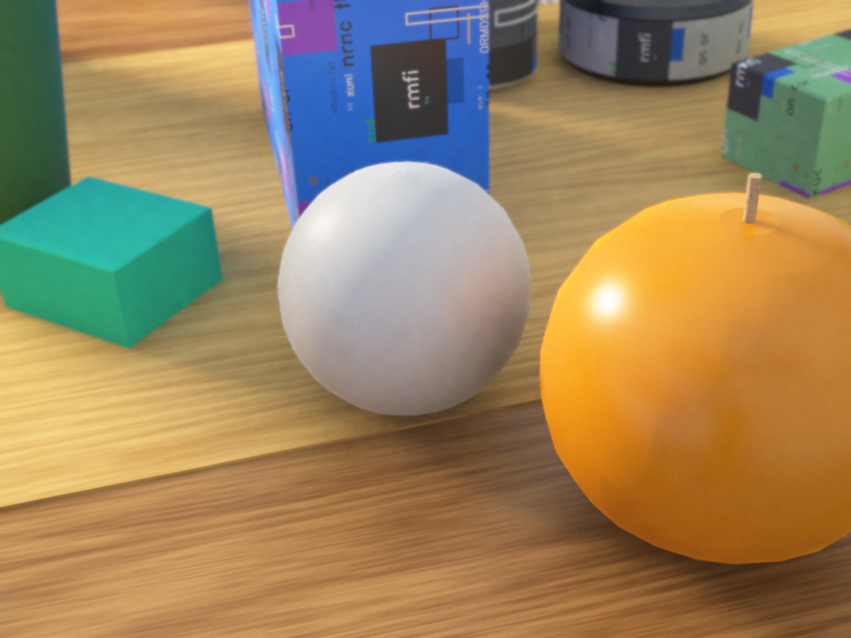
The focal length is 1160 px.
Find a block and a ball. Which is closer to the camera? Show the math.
Block: pixel (108, 259), depth ≈ 33.2 cm
Ball: pixel (404, 288), depth ≈ 26.8 cm
Depths: 26.8 < 33.2
Closer to the camera: ball
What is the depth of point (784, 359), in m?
0.22
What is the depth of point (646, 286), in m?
0.23
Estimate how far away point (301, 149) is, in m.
0.34
